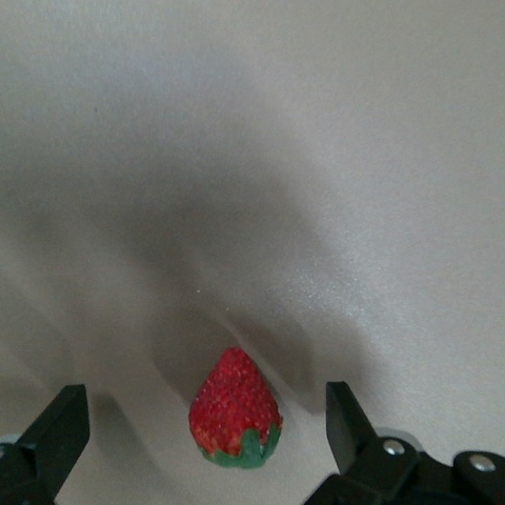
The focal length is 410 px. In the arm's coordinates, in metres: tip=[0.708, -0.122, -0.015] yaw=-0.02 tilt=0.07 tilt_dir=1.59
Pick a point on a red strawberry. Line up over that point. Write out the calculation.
Red strawberry: at (236, 420)
Spot straight below the gripper: (208, 402)
Offset right in the picture: about 0.011 m
Offset up in the picture: about 0.007 m, after correcting for the viewing angle (in raw pixels, the point is below the landing spot)
Picture right, in the arm's axes = (cos(yaw), sin(yaw)) = (cos(-0.02), sin(-0.02)) = (1.000, -0.020)
Picture up, in the arm's axes = (-sin(yaw), cos(yaw)) = (0.020, 1.000)
Move = offset right * picture right + offset up * picture up = 0.011 * (1.000, -0.020) + 0.007 * (0.020, 1.000) = (0.011, 0.007) m
Target = tip + move = (0.708, -0.122) + (0.011, 0.007) = (0.719, -0.115) m
Length of the move = sqrt(0.011^2 + 0.007^2) = 0.013 m
Already lined up (within 0.02 m)? 0.013 < 0.02, so yes
